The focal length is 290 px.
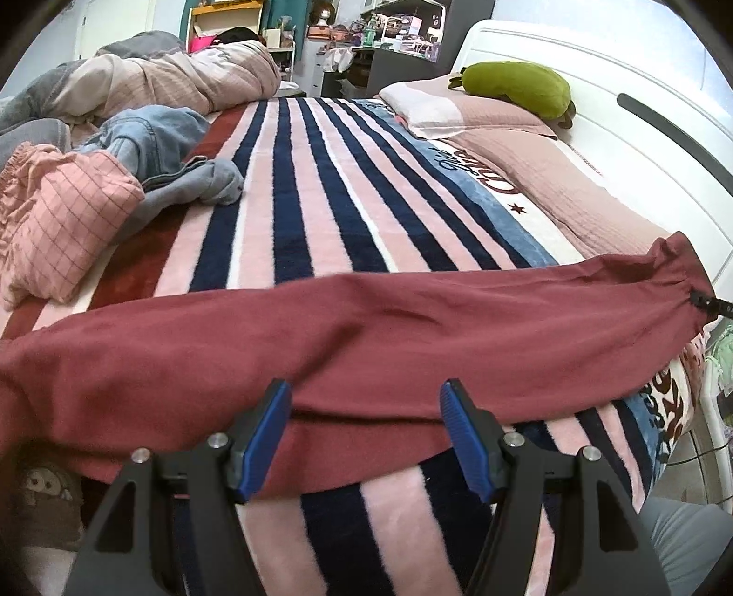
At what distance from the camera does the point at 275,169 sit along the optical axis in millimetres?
384

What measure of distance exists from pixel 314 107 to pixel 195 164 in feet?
2.341

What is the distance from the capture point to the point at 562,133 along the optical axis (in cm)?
65.7

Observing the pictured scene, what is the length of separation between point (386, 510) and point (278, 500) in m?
0.055

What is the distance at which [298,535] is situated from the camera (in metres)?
0.100

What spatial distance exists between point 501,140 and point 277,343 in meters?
0.678

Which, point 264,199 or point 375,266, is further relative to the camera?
point 264,199

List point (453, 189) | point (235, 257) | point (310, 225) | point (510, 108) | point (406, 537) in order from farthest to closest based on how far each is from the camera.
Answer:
1. point (510, 108)
2. point (453, 189)
3. point (310, 225)
4. point (235, 257)
5. point (406, 537)

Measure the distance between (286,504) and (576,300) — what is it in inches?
11.98

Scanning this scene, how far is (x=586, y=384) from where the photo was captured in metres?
0.175

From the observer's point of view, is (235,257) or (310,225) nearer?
(235,257)

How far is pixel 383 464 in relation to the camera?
132 mm

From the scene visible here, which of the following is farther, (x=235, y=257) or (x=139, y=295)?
(x=235, y=257)

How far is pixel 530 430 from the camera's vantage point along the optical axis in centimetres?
16.0

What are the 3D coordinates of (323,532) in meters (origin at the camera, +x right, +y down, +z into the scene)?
(-0.021, 0.114, 0.104)

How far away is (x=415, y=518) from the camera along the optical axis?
0.379ft

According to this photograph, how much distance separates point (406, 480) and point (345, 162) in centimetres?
45.0

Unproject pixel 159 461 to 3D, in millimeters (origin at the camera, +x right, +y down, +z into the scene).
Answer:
(-65, 50, 60)

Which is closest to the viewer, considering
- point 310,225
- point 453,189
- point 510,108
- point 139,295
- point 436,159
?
point 139,295

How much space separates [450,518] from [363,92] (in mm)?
1904

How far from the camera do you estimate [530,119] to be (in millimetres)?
613

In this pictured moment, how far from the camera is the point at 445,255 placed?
0.943 ft

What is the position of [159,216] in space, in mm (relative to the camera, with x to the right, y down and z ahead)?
(-238, -96, 257)
